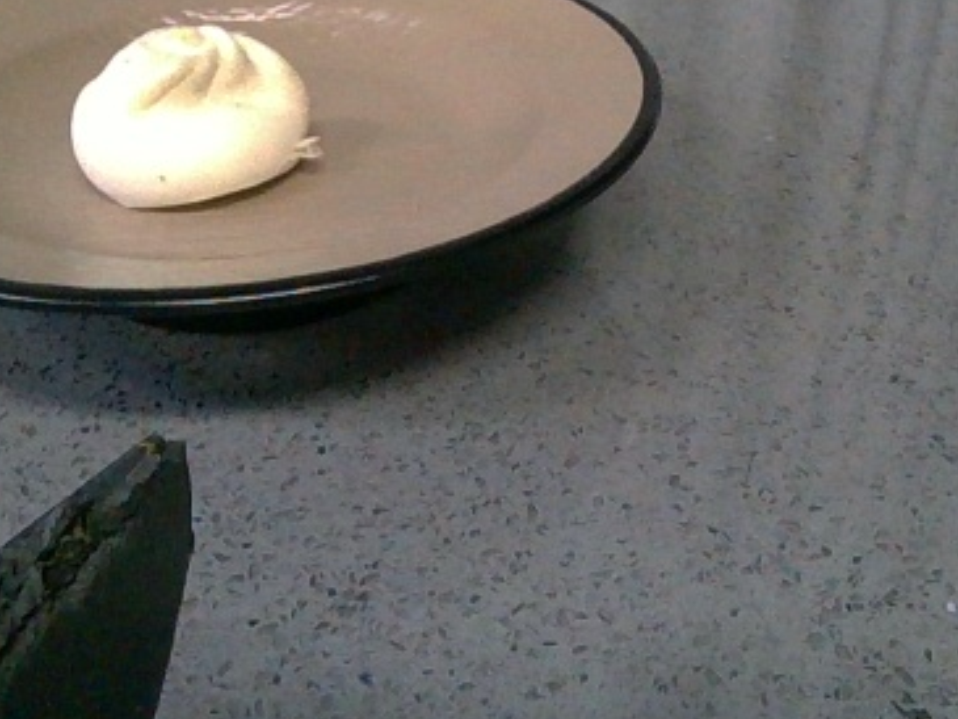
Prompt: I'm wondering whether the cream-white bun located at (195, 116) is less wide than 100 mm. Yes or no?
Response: Yes.

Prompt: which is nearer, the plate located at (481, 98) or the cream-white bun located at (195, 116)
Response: The cream-white bun.

